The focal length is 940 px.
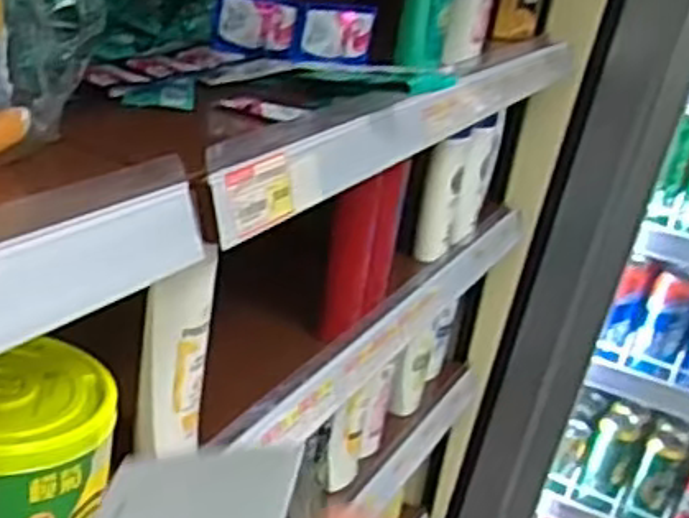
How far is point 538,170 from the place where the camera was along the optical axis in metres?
1.439

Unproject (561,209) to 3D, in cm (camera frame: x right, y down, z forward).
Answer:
(30.9, -6.7, 145.6)

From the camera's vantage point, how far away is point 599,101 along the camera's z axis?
1397mm

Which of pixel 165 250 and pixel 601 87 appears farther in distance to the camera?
pixel 601 87

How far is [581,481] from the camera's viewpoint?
174.6cm

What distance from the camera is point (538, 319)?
1.538 m

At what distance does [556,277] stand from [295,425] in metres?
0.819

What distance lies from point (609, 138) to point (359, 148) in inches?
31.39

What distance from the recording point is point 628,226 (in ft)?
4.779

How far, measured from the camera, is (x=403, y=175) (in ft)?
2.941

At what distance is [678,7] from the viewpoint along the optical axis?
1.322 m

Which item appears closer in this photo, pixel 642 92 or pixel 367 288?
pixel 367 288

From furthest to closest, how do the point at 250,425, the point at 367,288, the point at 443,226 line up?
1. the point at 443,226
2. the point at 367,288
3. the point at 250,425

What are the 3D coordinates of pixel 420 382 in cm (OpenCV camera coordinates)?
(10.3, 17.4, 134.1)

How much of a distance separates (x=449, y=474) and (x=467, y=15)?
902mm

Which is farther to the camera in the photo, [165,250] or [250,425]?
[250,425]

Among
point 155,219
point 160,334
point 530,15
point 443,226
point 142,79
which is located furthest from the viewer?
point 530,15

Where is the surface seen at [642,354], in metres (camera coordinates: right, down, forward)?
(0.476, 0.160, 1.617)

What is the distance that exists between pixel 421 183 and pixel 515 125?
0.356 metres

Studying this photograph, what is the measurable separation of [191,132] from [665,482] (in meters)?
1.286

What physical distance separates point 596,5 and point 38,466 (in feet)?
3.598

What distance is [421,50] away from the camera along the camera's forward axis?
2.847 feet

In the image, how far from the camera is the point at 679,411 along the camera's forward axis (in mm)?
1740
